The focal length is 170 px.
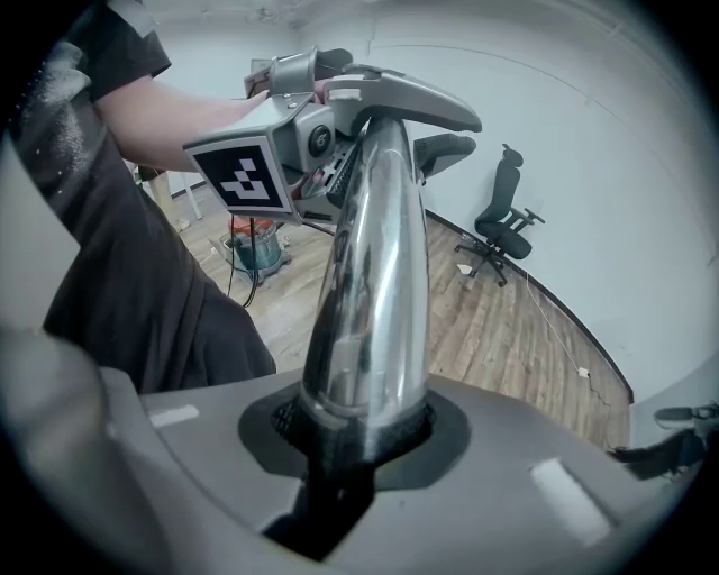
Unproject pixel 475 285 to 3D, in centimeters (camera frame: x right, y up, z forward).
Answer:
(108.9, -3.8, 139.5)

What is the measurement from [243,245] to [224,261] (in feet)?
2.018

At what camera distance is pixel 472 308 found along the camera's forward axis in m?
1.226

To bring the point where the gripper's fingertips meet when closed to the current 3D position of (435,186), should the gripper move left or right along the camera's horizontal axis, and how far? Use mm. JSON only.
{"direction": "right", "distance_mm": 965}

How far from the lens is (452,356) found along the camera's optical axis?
37.73 inches

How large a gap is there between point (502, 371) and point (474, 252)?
1216mm

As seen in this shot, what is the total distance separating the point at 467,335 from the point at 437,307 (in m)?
0.304

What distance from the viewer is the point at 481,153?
4.225ft

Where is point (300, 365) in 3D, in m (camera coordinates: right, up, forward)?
(-0.320, -0.461, 0.849)

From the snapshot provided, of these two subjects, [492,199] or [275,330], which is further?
[492,199]

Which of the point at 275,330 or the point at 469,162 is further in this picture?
the point at 469,162

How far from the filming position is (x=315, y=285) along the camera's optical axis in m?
1.202

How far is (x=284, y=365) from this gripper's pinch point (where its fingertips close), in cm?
92.5

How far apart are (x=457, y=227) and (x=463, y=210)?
232 millimetres

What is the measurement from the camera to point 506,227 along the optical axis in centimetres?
116.1

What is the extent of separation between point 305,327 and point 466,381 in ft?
3.489

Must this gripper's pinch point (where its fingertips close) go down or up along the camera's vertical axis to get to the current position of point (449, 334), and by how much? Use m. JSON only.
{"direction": "down", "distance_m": 0.310}

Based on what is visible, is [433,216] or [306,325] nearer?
[306,325]

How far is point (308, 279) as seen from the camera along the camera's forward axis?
48.42 inches

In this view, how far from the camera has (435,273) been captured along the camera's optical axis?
1.433 m

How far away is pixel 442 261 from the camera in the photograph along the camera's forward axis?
1555 mm

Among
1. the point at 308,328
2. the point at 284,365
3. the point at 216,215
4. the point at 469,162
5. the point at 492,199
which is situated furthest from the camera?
the point at 216,215

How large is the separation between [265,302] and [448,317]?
130.4 cm

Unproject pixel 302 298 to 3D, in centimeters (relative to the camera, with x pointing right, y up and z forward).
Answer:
(-38.3, -11.2, 112.2)

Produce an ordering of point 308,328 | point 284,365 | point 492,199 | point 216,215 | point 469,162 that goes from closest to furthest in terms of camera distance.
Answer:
point 284,365 < point 308,328 < point 492,199 < point 469,162 < point 216,215

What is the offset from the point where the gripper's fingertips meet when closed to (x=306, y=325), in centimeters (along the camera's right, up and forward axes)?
(-31.9, -21.6, 89.8)

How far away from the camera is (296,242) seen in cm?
148.2
